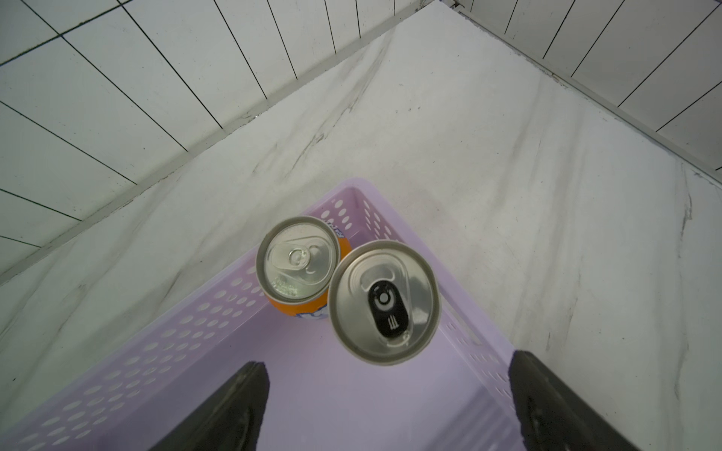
Operator: Compared with the jaws, is the orange Fanta can at (297,259) on the left or the right? Reply in plain English.
Robot: Left!
Operator: Looking at this frame, how far are the fingertips from the white Monster can at (385,300)? A rough figure will do. Reply in plain English.
Robot: Estimated at 1 inch.
Operator: How far must the end effector move forward until its tips are level with the orange Fanta can at (297,259)? A rough figure will do. Reply in plain English.
Robot: Roughly 3 inches.
